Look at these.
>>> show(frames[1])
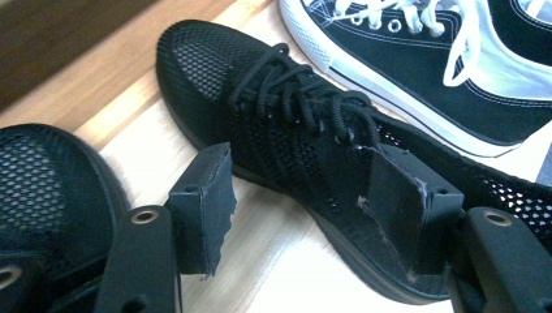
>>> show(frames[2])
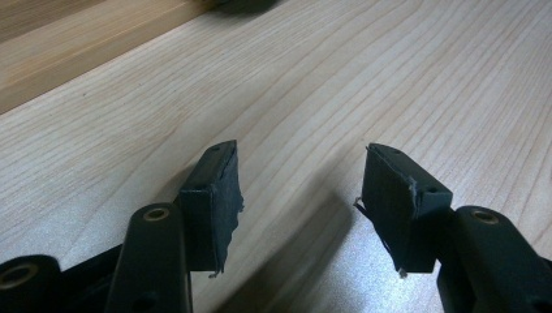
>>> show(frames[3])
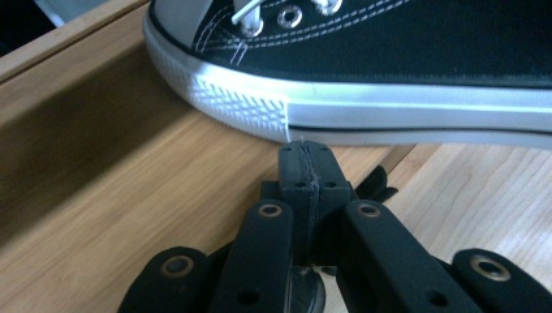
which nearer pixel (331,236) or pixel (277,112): Pixel (331,236)
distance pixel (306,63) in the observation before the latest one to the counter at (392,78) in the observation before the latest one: 4.5 cm
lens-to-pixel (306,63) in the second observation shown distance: 13.9 cm
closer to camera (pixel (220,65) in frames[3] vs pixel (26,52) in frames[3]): Pixel (220,65) in frames[3]
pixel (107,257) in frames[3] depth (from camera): 11.3 cm
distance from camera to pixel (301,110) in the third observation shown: 11.5 cm
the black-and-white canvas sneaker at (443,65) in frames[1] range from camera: 21.1 cm
